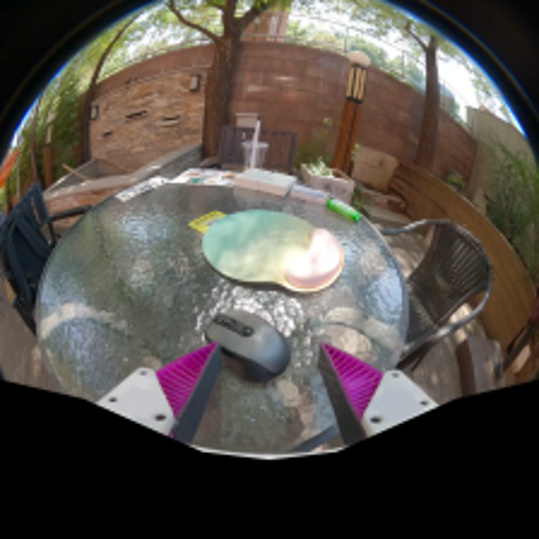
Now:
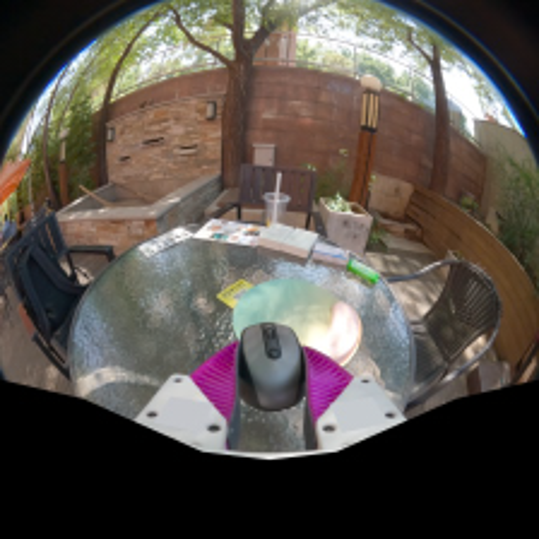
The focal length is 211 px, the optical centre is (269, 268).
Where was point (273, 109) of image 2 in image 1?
[258, 81]
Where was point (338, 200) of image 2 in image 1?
[319, 166]
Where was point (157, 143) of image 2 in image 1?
[140, 116]
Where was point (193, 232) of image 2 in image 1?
[170, 179]
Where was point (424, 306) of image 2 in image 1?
[408, 271]
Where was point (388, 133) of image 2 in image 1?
[375, 108]
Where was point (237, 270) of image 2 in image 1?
[211, 206]
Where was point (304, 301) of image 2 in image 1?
[280, 229]
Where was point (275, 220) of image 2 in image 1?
[253, 165]
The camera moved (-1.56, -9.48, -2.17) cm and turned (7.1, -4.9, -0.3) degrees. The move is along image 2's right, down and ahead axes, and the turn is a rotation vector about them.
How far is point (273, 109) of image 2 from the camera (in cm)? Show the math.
In image 1: (258, 81)
Lens distortion: too large to triangulate
Depth by eye ≈ 263.4 cm
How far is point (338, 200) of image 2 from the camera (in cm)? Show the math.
In image 1: (319, 166)
Lens distortion: too large to triangulate
Depth by eye ≈ 190.0 cm
